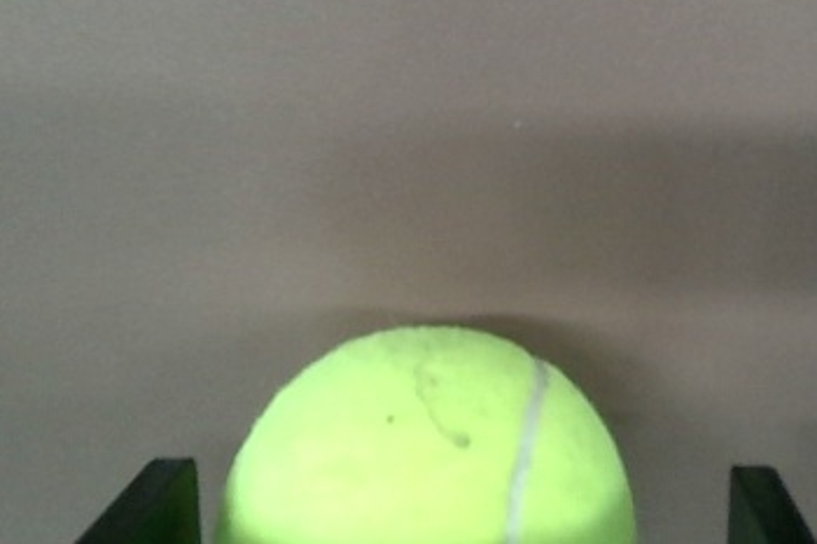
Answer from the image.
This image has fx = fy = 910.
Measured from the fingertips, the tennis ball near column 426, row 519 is 3.5cm away.
